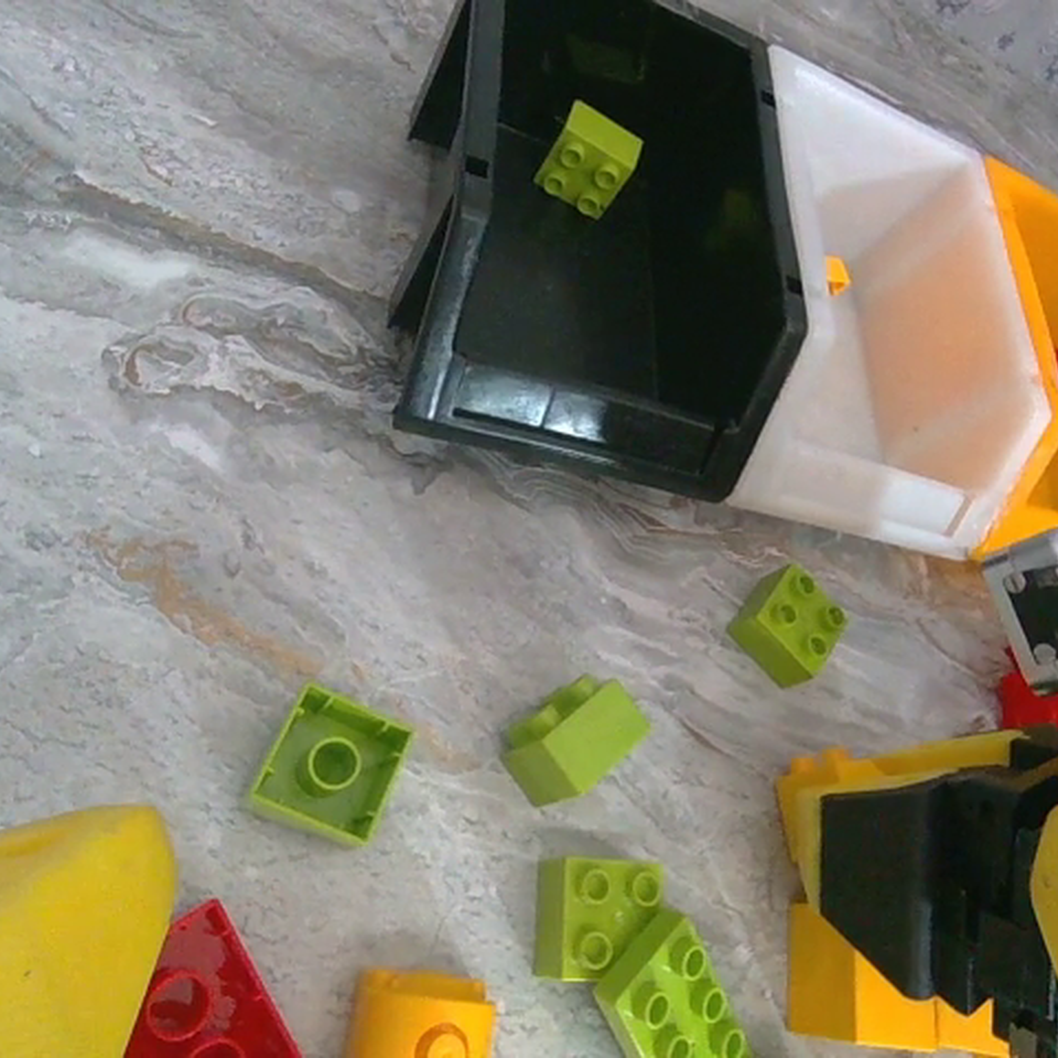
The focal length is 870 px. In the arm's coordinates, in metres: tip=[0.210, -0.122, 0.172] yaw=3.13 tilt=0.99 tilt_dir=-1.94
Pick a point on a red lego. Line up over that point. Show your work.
Red lego: pixel (210, 1008)
Spot straight below the gripper: (307, 908)
Gap right in the picture ≈ -0.022 m
Gap up in the picture ≈ -0.021 m
Picture right, in the arm's axes = (cos(yaw), sin(yaw)) = (cos(3.13), sin(3.13)) = (-1.000, 0.012)
Picture up, in the arm's axes = (-sin(yaw), cos(yaw)) = (-0.012, -1.000)
Move = gap right * picture right + gap up * picture up = -0.022 * (-1.000, 0.012) + (-0.021) * (-0.012, -1.000) = (0.022, 0.021) m
Target = tip + move = (0.210, -0.122) + (0.022, 0.021) = (0.232, -0.101) m
Length of the move = sqrt(0.022^2 + 0.021^2) = 0.030 m
Lined up to begin with (within 0.02 m)? 0.030 >= 0.02, so no
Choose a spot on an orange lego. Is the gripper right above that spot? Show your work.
Orange lego: pixel (411, 1015)
Spot straight below the gripper: (307, 908)
Gap right in the picture ≈ 0.022 m
Gap up in the picture ≈ -0.024 m
Picture right, in the arm's axes = (cos(yaw), sin(yaw)) = (cos(3.13), sin(3.13)) = (-1.000, 0.012)
Picture up, in the arm's axes = (-sin(yaw), cos(yaw)) = (-0.012, -1.000)
Move = gap right * picture right + gap up * picture up = 0.022 * (-1.000, 0.012) + (-0.024) * (-0.012, -1.000) = (-0.022, 0.024) m
Target = tip + move = (0.210, -0.122) + (-0.022, 0.024) = (0.188, -0.098) m
Length of the move = sqrt((-0.022)^2 + 0.024^2) = 0.033 m
Lined up (within 0.02 m)? 0.033 >= 0.02, so no
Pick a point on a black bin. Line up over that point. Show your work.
Black bin: pixel (620, 342)
Spot straight below the gripper: (307, 908)
Gap right in the picture ≈ 0.093 m
Gap up in the picture ≈ 0.210 m
Picture right, in the arm's axes = (cos(yaw), sin(yaw)) = (cos(3.13), sin(3.13)) = (-1.000, 0.012)
Picture up, in the arm's axes = (-sin(yaw), cos(yaw)) = (-0.012, -1.000)
Move = gap right * picture right + gap up * picture up = 0.093 * (-1.000, 0.012) + 0.210 * (-0.012, -1.000) = (-0.096, -0.209) m
Target = tip + move = (0.210, -0.122) + (-0.096, -0.209) = (0.114, -0.331) m
Length of the move = sqrt((-0.096)^2 + (-0.209)^2) = 0.230 m
Lined up to begin with (within 0.02 m)? 0.230 >= 0.02, so no
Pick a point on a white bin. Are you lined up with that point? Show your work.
White bin: pixel (911, 417)
Spot straight below the gripper: (307, 908)
Gap right in the picture ≈ 0.232 m
Gap up in the picture ≈ 0.206 m
Picture right, in the arm's axes = (cos(yaw), sin(yaw)) = (cos(3.13), sin(3.13)) = (-1.000, 0.012)
Picture up, in the arm's axes = (-sin(yaw), cos(yaw)) = (-0.012, -1.000)
Move = gap right * picture right + gap up * picture up = 0.232 * (-1.000, 0.012) + 0.206 * (-0.012, -1.000) = (-0.234, -0.203) m
Target = tip + move = (0.210, -0.122) + (-0.234, -0.203) = (-0.024, -0.325) m
Length of the move = sqrt((-0.234)^2 + (-0.203)^2) = 0.310 m
Lined up (within 0.02 m)? 0.310 >= 0.02, so no
